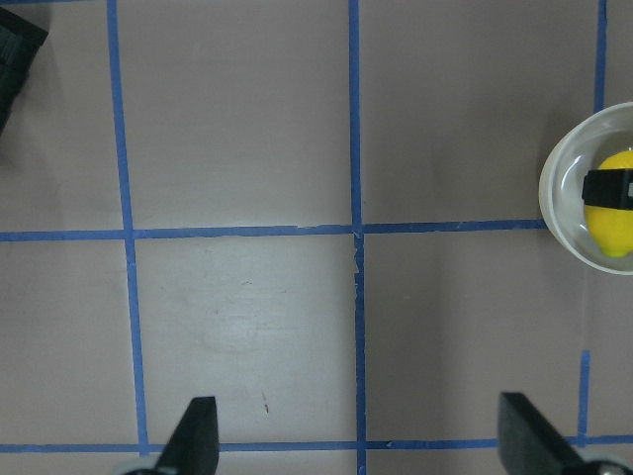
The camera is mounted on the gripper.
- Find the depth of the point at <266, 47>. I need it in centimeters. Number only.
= 45.9
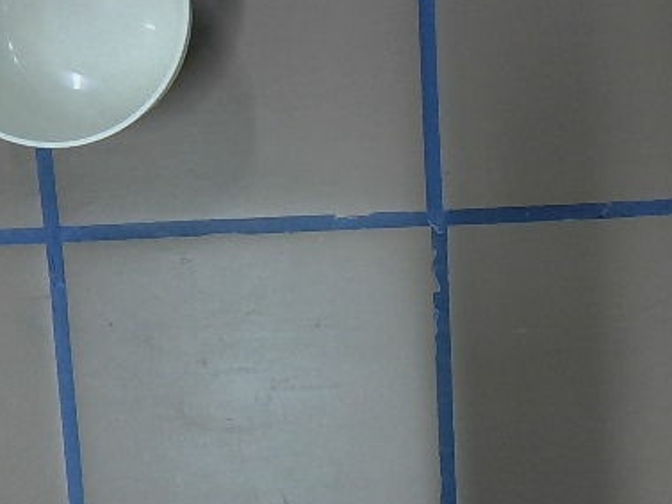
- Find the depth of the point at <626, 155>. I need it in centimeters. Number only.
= 44.6
